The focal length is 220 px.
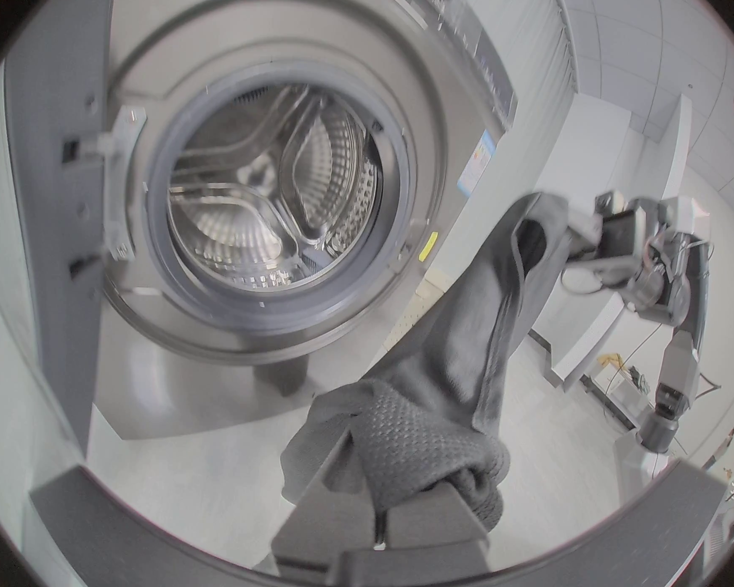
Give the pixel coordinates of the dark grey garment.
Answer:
(426, 426)

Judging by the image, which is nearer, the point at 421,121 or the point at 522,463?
the point at 421,121

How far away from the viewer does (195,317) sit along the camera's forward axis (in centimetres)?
22.8

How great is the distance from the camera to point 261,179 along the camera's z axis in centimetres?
42.7

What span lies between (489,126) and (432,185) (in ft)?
0.54

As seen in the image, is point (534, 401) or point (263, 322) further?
point (534, 401)

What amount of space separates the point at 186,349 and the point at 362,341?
34.1cm

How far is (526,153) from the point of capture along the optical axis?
4.536 ft

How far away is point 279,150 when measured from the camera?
405mm

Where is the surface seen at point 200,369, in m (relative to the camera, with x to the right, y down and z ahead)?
(-0.246, 0.111, 0.267)

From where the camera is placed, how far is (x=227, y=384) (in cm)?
31.6

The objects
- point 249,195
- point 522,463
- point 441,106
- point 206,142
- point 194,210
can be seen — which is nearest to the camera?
point 441,106

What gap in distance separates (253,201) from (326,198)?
19.2 cm

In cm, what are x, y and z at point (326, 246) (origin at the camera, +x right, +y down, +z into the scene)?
(-11.6, -13.4, 61.7)

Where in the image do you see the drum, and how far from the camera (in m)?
[264, 199], 0.460 m

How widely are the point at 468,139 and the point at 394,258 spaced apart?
24.2 centimetres

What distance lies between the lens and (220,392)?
0.32m

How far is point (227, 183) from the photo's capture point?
0.39 metres

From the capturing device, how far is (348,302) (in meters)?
0.38
